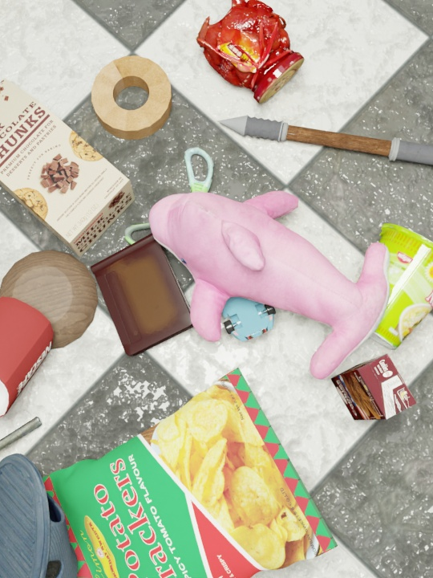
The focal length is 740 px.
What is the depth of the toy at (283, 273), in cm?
73.7
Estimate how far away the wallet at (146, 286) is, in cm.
82.2
